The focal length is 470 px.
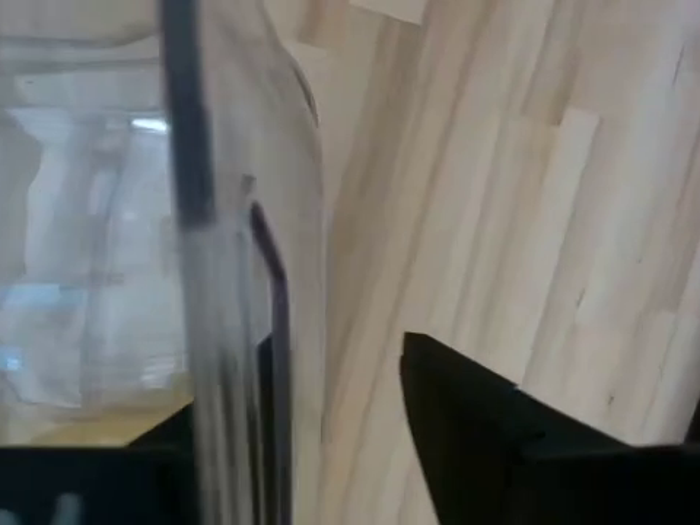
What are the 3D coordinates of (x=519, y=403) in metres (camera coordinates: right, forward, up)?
(0.025, 0.072, -0.021)

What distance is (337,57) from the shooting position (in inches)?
10.20

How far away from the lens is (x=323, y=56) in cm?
25.7

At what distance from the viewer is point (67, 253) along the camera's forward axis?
239mm

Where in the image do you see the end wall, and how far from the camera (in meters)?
[282,276], 0.266 meters

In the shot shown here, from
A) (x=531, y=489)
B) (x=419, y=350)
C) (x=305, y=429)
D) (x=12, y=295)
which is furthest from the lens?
(x=305, y=429)

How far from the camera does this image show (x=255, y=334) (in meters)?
0.267

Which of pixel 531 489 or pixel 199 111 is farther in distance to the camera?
pixel 199 111

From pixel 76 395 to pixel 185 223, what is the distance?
11.6cm

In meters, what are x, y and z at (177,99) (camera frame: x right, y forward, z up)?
(-0.091, 0.241, 0.086)

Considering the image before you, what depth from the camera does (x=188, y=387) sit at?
0.261 m

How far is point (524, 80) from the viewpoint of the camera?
283 mm

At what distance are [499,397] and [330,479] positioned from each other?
0.838 ft

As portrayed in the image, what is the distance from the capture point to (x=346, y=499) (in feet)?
0.997

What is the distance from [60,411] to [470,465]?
0.259 meters

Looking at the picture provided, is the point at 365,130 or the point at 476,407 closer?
the point at 476,407

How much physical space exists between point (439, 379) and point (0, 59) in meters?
0.265

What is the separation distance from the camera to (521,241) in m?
0.296
